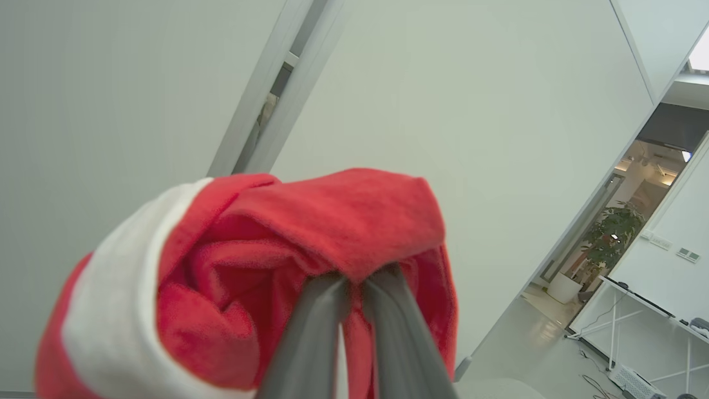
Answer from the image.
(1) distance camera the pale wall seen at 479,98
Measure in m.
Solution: ~0.65 metres
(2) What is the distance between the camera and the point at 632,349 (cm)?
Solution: ~275 centimetres
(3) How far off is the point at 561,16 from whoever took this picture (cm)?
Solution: ~65 centimetres
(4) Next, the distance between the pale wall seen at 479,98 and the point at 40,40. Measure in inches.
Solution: ~27 inches
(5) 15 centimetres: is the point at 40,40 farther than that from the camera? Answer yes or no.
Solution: Yes
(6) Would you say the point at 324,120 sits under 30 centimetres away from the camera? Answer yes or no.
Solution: No
